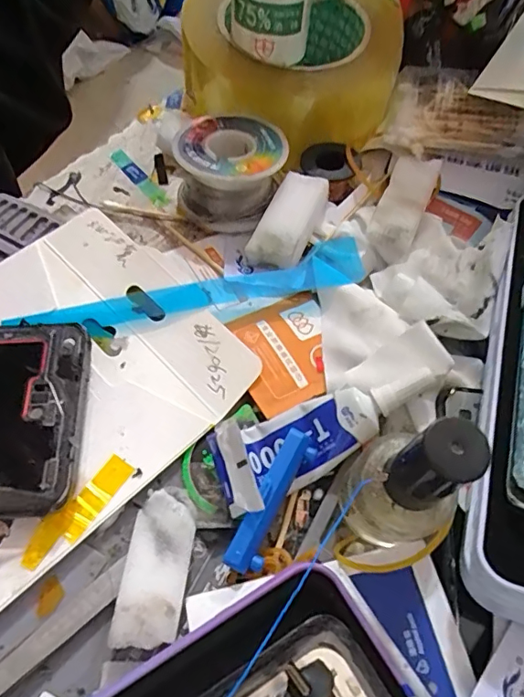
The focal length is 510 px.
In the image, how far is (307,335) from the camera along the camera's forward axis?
0.223m

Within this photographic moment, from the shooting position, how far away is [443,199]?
26.4cm

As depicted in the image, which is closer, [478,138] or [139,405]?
[139,405]

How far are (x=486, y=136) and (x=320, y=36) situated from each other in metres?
0.122

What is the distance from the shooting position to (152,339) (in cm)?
21.4

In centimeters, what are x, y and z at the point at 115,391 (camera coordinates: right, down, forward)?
(-5.8, 1.7, 20.2)

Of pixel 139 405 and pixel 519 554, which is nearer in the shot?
pixel 519 554

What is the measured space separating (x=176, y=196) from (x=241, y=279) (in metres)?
0.071

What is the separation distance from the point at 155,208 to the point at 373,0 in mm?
174

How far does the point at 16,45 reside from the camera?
0.927ft

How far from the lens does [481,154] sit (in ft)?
0.889

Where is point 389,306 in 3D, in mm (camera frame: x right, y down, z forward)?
(54, -18, 219)

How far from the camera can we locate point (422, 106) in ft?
0.880

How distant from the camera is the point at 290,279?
9.22 inches

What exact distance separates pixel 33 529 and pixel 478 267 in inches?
8.09

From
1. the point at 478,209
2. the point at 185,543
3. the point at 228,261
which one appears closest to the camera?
the point at 185,543

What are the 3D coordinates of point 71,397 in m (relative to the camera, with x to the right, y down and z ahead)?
(-0.070, 0.018, 0.188)

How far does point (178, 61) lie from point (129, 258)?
1.513m

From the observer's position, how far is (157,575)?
0.540ft

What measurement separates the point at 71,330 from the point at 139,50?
1.588m

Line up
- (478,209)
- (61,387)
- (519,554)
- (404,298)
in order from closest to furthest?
(519,554) → (61,387) → (404,298) → (478,209)

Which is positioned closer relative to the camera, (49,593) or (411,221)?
(49,593)

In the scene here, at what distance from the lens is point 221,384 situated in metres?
0.206
